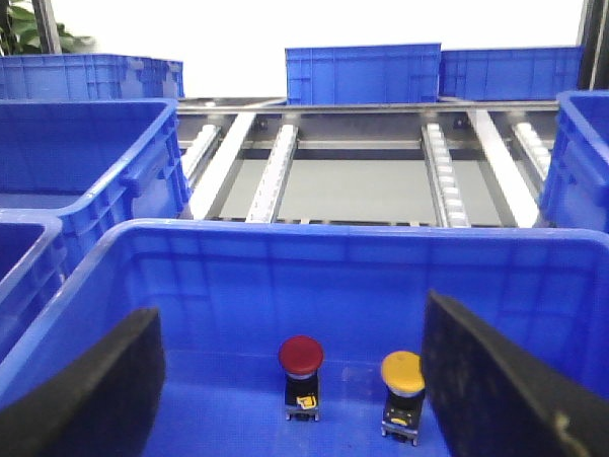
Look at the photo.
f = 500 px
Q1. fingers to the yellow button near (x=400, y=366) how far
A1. 32.2 centimetres

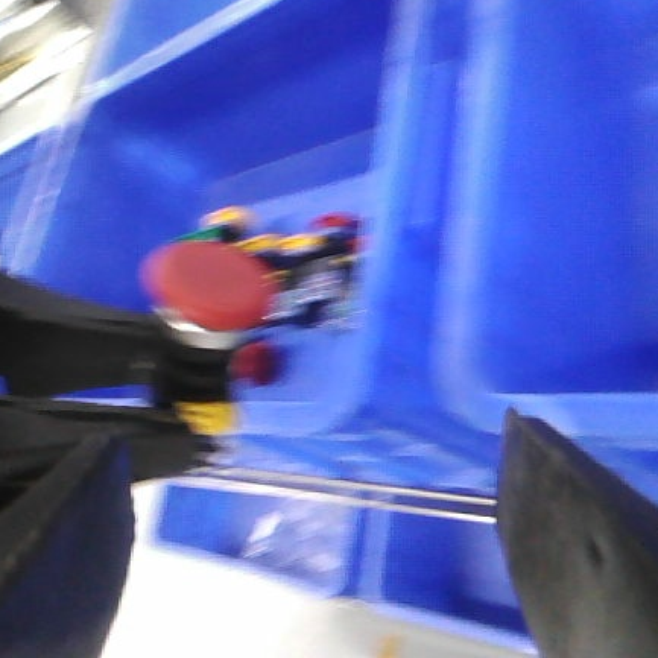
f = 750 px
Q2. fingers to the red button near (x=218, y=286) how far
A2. 10.7 centimetres

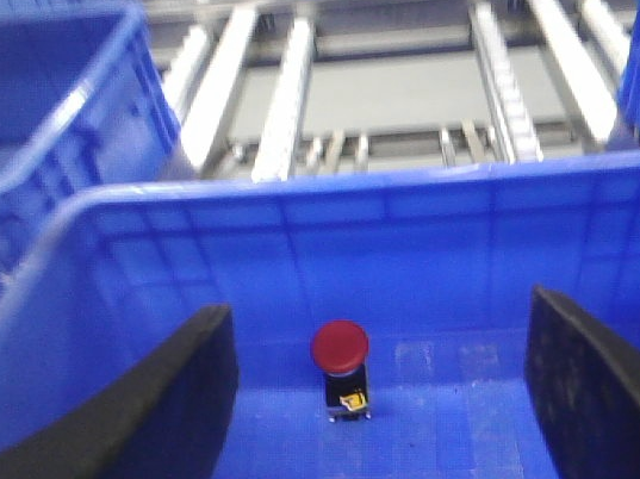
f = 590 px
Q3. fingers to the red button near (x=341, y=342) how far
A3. 28.2 centimetres

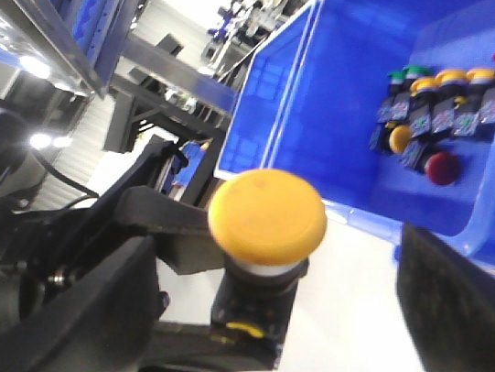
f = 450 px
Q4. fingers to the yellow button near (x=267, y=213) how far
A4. 2.8 centimetres

